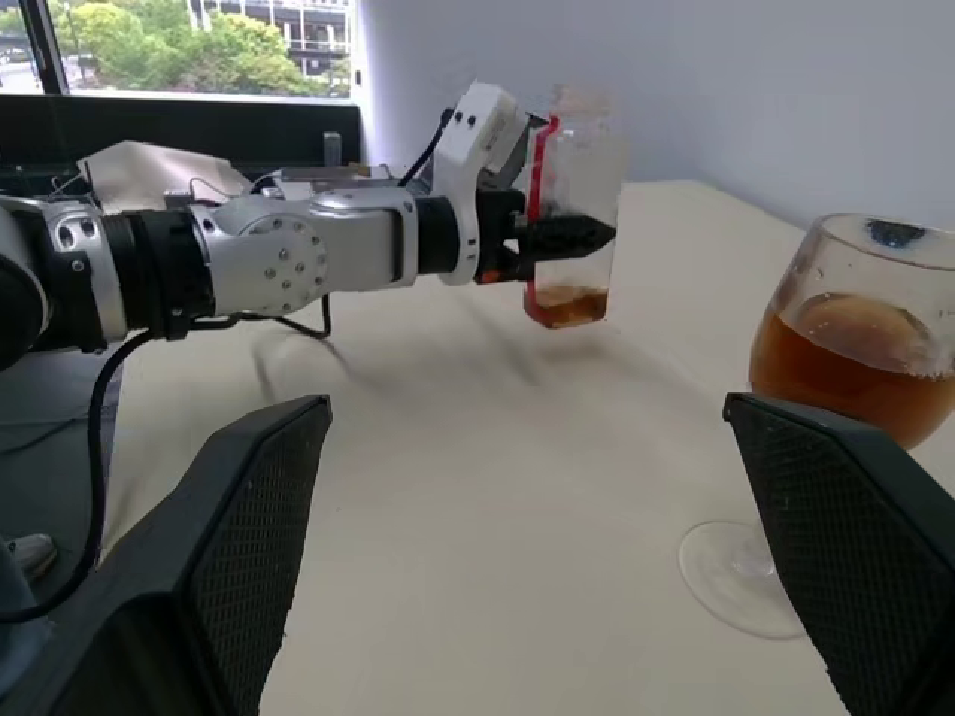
Q: So how long's the drink at (x=558, y=306) in centimetres? Round it.
A: About 6 cm.
Q: Let me know the depth of the bottle at (x=578, y=163). (in centimetres) Round it.
A: About 36 cm.
